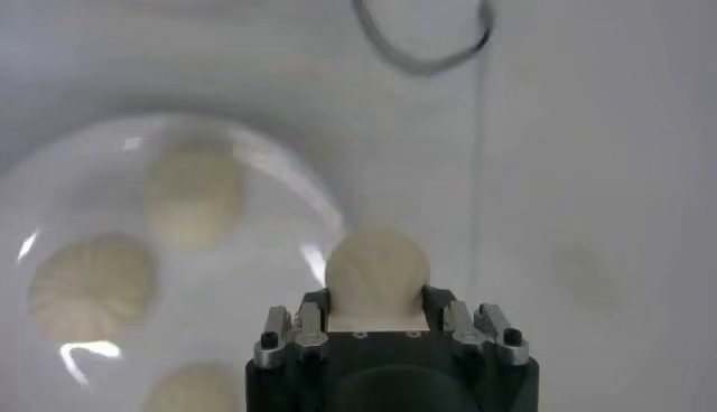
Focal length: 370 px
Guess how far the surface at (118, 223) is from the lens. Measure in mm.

309 millimetres, roughly.

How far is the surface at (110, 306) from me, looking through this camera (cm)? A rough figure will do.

Maybe 31 centimetres.

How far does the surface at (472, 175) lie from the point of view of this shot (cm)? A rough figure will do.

Its depth is about 46 centimetres.

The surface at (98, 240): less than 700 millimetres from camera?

yes

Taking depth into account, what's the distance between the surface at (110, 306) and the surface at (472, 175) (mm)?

Estimated: 402 millimetres.

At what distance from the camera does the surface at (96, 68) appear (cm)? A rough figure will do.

Looks like 31 centimetres.

